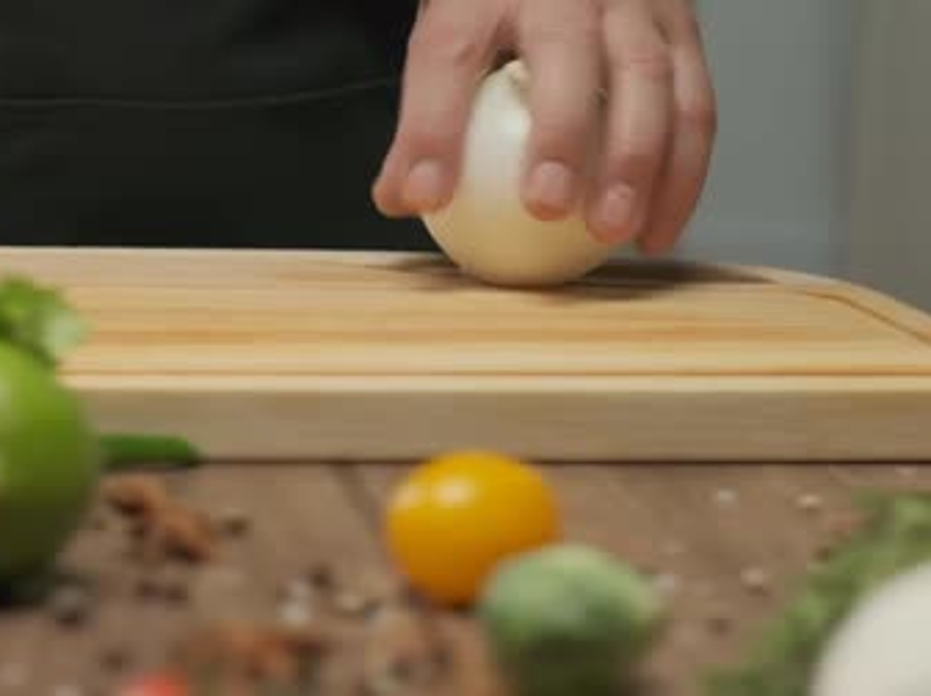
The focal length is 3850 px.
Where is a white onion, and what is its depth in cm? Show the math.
Pixel: (498, 200)
Edges: (482, 81), (529, 285)
Size in pixels = √((529 - 482)² + (285 - 81)²) = 209 px
True size ≈ 7.0 cm
Distance from the camera = focal length · true size / size in pixels = 3850 · 7.0 / 209 = 128.9 cm
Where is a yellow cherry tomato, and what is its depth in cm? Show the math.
Pixel: (465, 523)
Edges: (393, 559), (545, 481)
Size in pixels = √((545 - 393)² + (559 - 481)²) = 171 px
True size ≈ 4.1 cm
Distance from the camera = focal length · true size / size in pixels = 3850 · 4.1 / 171 = 92.3 cm
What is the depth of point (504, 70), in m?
1.297
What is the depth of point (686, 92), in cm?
130.5
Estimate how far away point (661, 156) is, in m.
1.289
